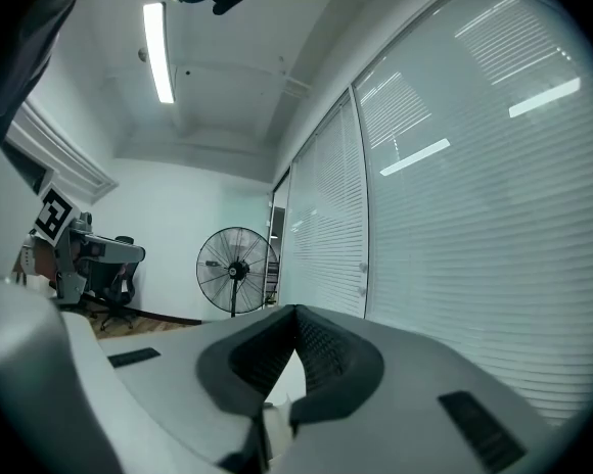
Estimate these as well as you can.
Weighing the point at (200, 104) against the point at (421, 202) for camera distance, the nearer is the point at (421, 202).
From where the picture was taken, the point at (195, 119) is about 78.6 inches away.
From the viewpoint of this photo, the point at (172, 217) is 78.2 inches away.
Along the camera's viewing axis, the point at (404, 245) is 17.7 inches out.
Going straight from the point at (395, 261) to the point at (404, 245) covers 2.5 inches.
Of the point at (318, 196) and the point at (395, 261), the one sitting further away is the point at (318, 196).
